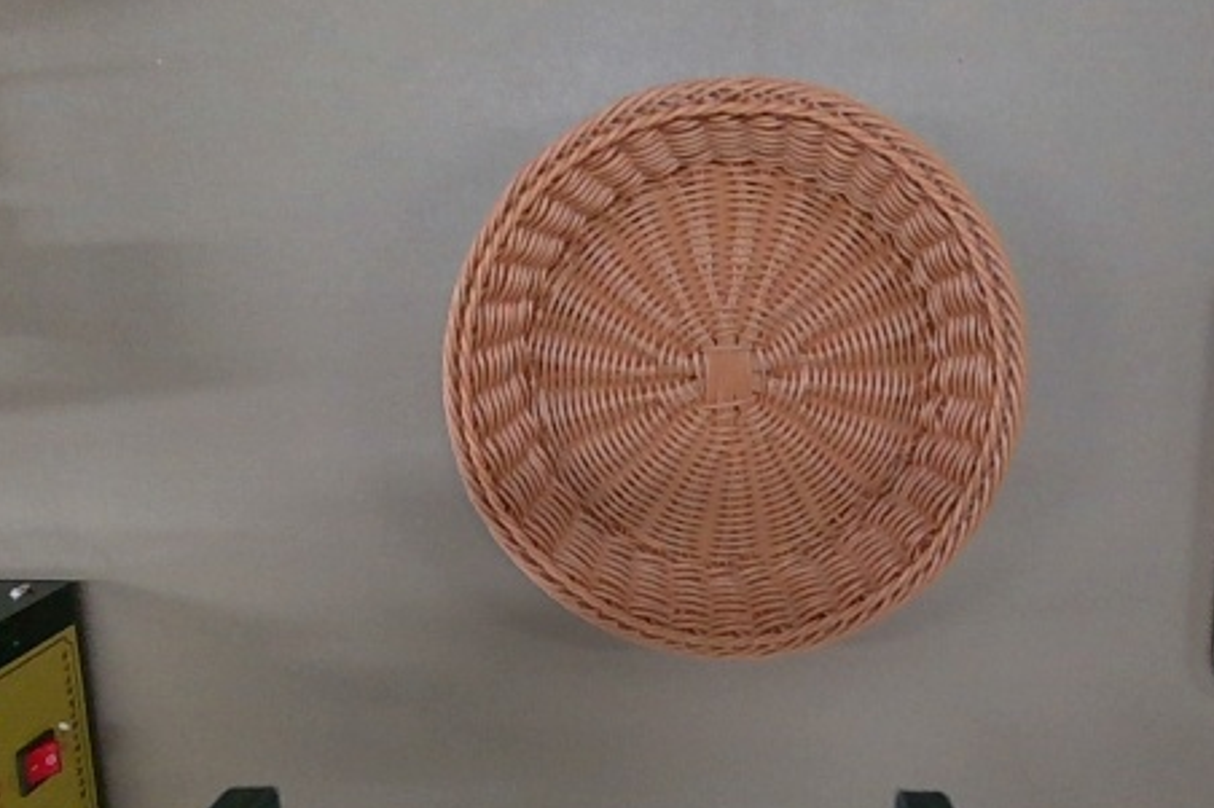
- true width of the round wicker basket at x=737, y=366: 29.0 cm
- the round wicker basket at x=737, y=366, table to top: 5.9 cm
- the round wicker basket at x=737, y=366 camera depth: 56.6 cm
